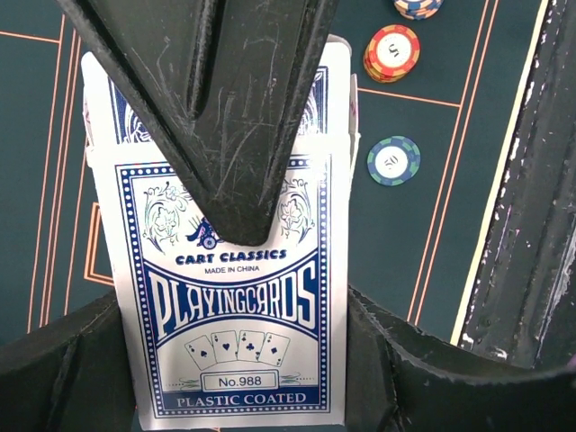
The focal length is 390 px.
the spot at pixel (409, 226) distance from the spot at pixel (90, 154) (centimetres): 29.8
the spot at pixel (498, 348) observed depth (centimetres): 34.9
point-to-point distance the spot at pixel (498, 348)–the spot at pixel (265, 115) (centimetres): 35.4
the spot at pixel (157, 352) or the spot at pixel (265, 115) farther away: spot at pixel (157, 352)
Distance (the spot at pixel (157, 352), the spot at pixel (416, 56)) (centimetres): 30.1
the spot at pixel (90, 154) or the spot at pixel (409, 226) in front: spot at pixel (90, 154)
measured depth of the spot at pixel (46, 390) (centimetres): 6.5
